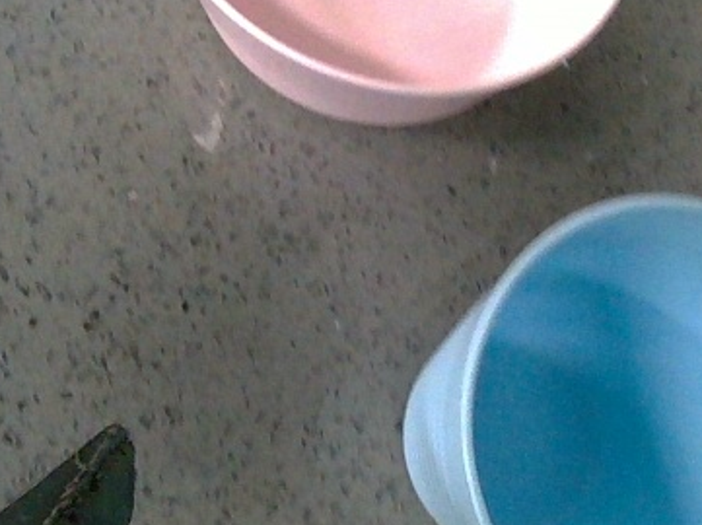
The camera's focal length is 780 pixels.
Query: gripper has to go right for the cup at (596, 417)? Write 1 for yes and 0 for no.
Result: 1
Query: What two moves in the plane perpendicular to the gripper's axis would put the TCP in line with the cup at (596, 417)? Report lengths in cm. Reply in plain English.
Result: Aligning the claw with the cup at (596, 417) in the gripper frame takes 4.5 cm right and 6.1 cm down.
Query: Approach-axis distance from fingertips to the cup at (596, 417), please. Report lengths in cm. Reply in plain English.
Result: The approach depth from the fingertips to the cup at (596, 417) is about 7.6 cm.
